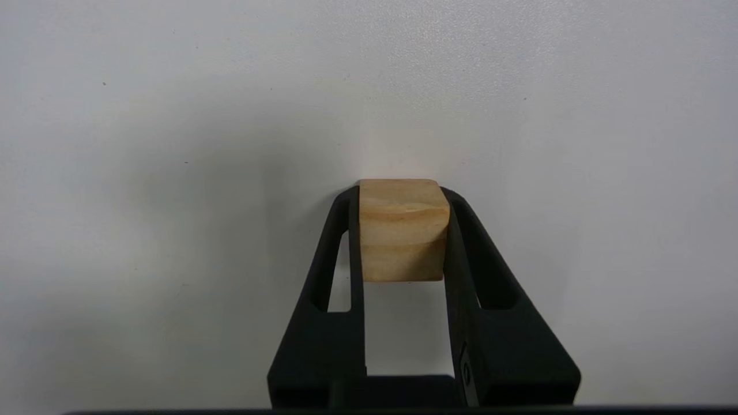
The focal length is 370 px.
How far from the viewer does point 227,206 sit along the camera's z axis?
0.411ft

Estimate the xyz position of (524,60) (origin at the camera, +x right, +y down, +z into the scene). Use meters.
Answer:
(0.048, -0.043, 0.110)

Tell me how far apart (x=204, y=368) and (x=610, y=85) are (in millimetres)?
183

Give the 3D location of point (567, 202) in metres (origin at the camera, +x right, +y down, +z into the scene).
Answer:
(0.071, -0.001, 0.130)

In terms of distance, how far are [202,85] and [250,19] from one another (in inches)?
0.94

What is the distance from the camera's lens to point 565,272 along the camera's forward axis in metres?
0.14

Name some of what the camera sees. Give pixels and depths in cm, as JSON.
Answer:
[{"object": "wooden cube", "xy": [402, 229], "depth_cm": 10.3}]

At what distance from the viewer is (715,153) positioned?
12.5 centimetres

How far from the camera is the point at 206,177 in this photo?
121mm

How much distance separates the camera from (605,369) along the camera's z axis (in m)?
0.16

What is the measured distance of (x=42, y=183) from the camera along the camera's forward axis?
0.12m

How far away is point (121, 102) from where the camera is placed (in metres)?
0.11

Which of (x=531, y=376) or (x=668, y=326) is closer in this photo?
(x=531, y=376)

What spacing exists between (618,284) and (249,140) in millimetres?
149

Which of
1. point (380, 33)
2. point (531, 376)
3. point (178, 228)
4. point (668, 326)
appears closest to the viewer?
point (531, 376)

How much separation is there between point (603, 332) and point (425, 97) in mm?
126

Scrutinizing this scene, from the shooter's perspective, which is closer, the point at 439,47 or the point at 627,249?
the point at 439,47

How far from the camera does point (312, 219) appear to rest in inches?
5.06
